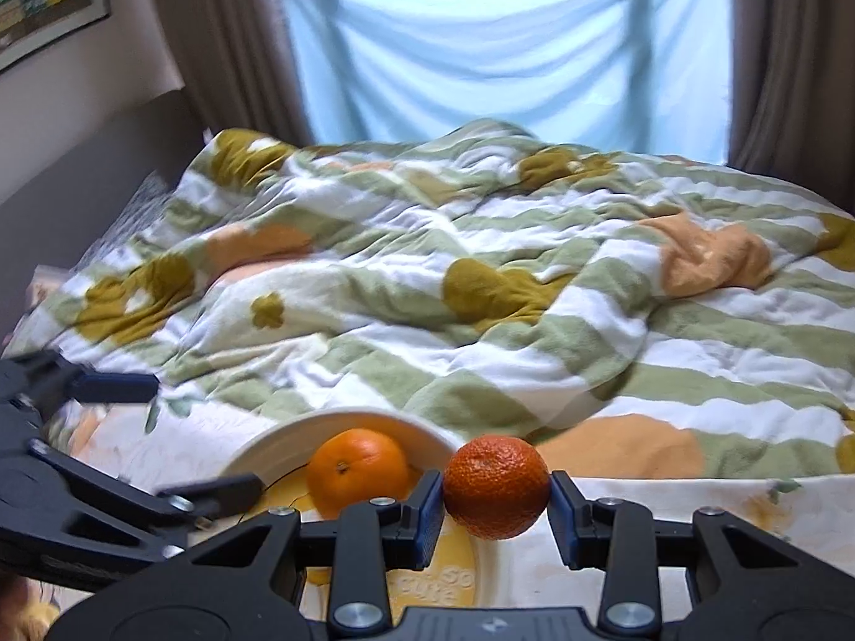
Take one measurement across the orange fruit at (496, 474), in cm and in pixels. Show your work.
Physical size ≈ 3.1 cm
Opposite edges: (496, 435), (496, 539)
Apparent size = 539 − 435 = 104 px
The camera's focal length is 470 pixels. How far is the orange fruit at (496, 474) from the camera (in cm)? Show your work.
Depth = focal length × physical size / apparent size = 470 × 3.1 / 104 = 14.0 cm
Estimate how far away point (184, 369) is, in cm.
64.5
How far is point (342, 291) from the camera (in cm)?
66.9
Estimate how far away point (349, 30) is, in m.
1.090
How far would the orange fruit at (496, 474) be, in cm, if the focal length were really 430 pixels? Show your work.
Depth = focal length × physical size / apparent size = 430 × 3.1 / 104 = 12.8 cm
